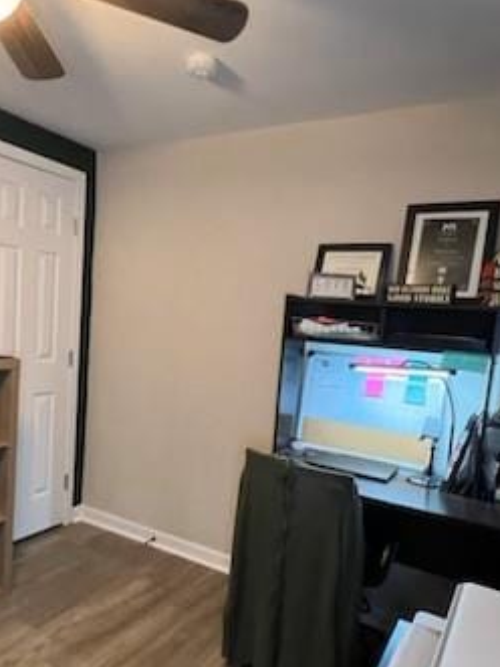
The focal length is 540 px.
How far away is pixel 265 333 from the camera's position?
2798 millimetres

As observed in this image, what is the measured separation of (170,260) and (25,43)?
161 cm

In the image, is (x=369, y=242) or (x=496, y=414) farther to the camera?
(x=369, y=242)

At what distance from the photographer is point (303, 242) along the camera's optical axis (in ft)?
8.93

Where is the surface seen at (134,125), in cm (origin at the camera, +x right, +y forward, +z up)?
(-61, 284, 105)

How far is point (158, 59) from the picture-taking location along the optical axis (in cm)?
212

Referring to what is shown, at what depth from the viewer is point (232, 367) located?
2.87 meters

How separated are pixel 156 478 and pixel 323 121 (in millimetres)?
2078

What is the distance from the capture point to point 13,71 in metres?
2.28

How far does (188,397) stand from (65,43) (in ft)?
5.73

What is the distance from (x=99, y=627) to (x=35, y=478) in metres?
1.08

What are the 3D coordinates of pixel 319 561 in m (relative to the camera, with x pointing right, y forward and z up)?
(0.23, 1.80, -0.78)

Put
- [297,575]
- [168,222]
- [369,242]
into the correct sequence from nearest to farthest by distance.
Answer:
1. [297,575]
2. [369,242]
3. [168,222]

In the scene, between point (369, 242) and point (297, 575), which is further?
point (369, 242)

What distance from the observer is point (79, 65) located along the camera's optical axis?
218 cm

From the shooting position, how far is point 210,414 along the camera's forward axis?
293cm

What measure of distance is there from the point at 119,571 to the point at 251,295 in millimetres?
1595

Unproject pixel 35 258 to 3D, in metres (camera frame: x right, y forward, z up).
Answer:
(-1.19, 2.93, 0.40)

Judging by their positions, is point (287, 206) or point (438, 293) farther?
point (287, 206)

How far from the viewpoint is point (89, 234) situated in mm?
3283

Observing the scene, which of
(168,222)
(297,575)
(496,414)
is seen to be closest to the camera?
(297,575)

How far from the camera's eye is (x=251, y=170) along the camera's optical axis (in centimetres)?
286

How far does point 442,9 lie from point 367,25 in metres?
0.22
